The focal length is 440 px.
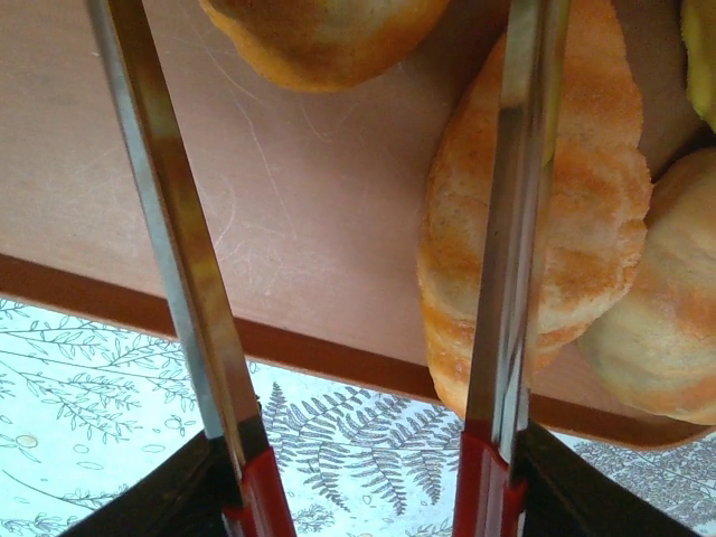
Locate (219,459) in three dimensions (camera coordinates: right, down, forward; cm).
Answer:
(-2.2, 3.0, 6.9)

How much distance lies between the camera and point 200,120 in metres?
0.132

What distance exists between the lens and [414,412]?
0.201 meters

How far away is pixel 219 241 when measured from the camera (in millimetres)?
151

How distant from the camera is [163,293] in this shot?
0.525 ft

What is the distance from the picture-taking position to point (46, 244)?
5.80 inches

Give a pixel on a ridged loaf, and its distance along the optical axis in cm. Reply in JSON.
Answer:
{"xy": [594, 212], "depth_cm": 11.0}

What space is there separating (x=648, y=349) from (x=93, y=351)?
0.206 meters

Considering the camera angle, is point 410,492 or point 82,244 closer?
point 82,244

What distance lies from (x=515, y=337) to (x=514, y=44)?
0.163 ft

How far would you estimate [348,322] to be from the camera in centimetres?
17.1

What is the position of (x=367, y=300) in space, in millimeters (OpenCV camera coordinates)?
(3, 11, 167)

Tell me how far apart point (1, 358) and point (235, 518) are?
157 millimetres

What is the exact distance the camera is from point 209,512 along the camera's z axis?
6.6 cm

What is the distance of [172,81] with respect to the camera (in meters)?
0.127

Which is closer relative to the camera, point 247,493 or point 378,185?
point 247,493

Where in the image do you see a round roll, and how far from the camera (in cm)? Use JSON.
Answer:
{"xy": [326, 35], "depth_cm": 9.4}

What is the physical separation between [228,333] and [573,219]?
87 mm

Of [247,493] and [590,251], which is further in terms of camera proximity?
[590,251]
